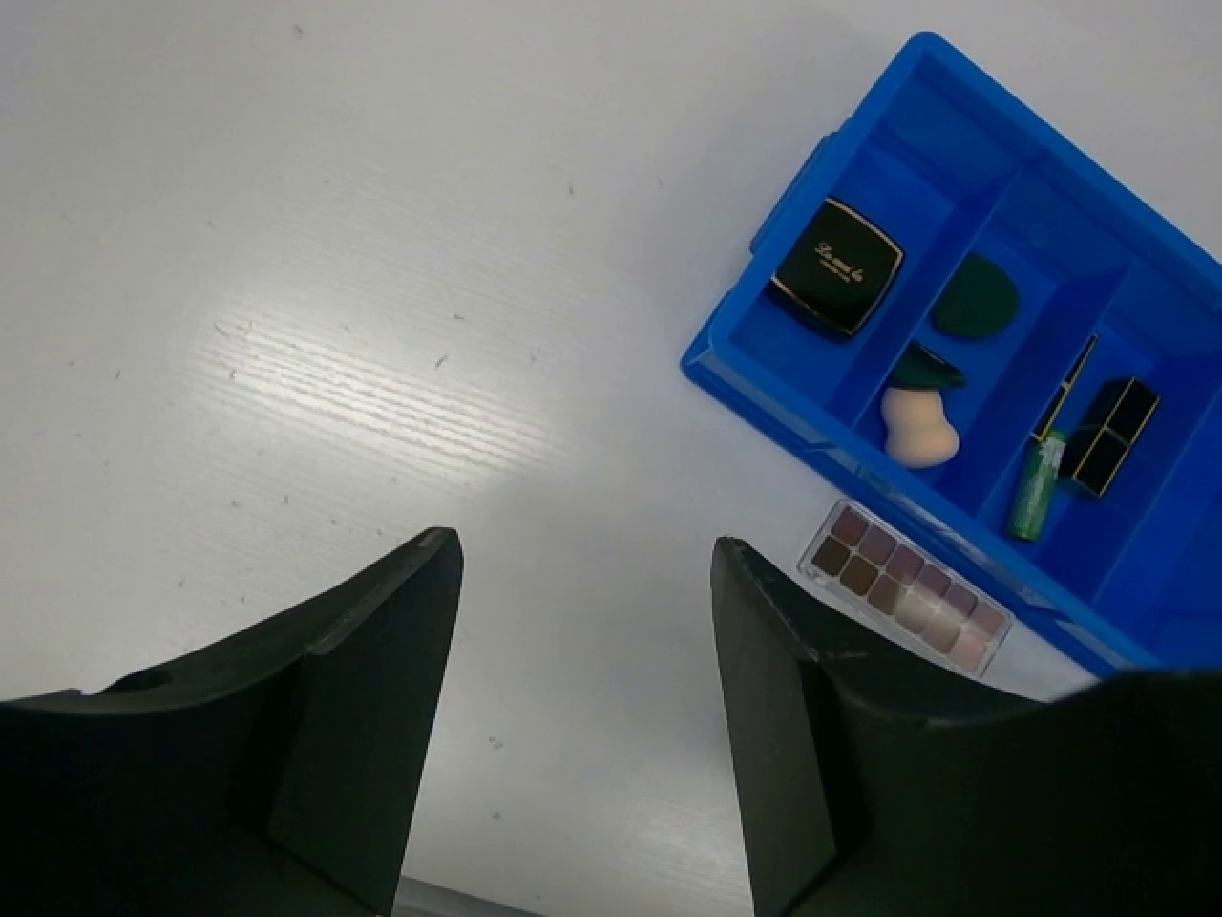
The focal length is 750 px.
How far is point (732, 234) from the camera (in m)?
0.43
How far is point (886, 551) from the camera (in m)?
0.44
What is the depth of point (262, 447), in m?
0.40
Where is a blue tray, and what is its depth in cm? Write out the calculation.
Pixel: (944, 161)
Opposite edges: (920, 541), (1158, 214)
Apparent size = sqrt((1158 - 920)**2 + (541 - 214)**2) = 404 px
True size ~ 20.5 cm
Depth = focal length * true size / apparent size = 750 * 20.5 / 404 = 38.1 cm
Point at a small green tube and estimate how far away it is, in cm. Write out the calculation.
Pixel: (1041, 467)
Opposite edges: (1022, 539), (1052, 430)
Apparent size = sqrt((1052 - 1022)**2 + (539 - 430)**2) = 113 px
True size ~ 6.7 cm
Depth = focal length * true size / apparent size = 750 * 6.7 / 113 = 44.5 cm
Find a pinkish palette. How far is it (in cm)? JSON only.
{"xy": [927, 606], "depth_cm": 44.1}
